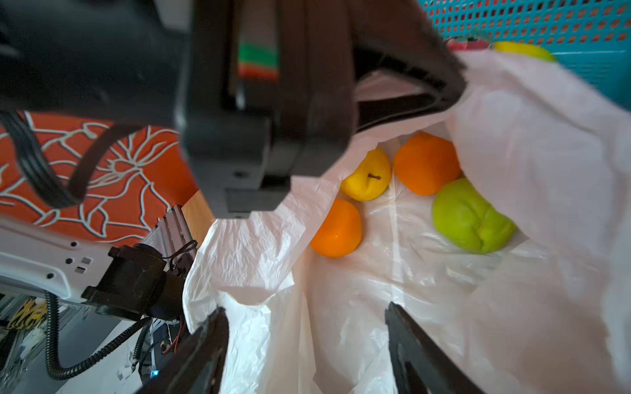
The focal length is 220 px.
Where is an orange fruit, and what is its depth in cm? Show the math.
Location: (336, 240)
Opposite edges: (327, 256), (355, 207)
Size in the image = √((355 - 327)² + (256 - 207)²) = 56 px
True size ≈ 7.2 cm
Distance from the camera = focal length × true size / size in the image = 220 × 7.2 / 56 = 28.3 cm
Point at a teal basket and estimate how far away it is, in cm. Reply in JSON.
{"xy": [516, 19], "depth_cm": 33.3}
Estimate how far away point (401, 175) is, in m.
0.28
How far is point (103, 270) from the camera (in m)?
0.28
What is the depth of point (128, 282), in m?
0.29
